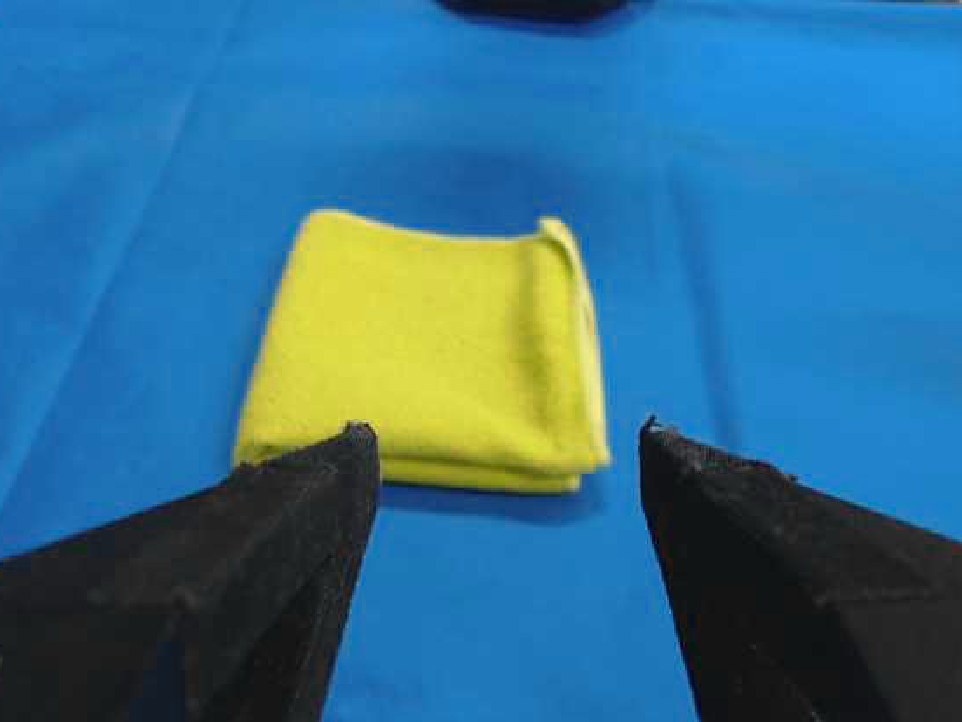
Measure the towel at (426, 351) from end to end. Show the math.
True span ≈ 14.3 cm
Opposite edges: (262, 346), (598, 357)
Apparent span = sqrt((598 - 262)^2 + (357 - 346)^2) = 336 px
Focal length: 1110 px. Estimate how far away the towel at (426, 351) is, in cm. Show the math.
Depth = focal length * true span / apparent span = 1110 * 14.3 / 336 = 47.2 cm
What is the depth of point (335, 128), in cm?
64.3
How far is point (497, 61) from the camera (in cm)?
71.4
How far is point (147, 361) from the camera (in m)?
0.49
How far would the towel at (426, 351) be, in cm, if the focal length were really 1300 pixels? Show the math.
Depth = focal length * true span / apparent span = 1300 * 14.3 / 336 = 55.3 cm
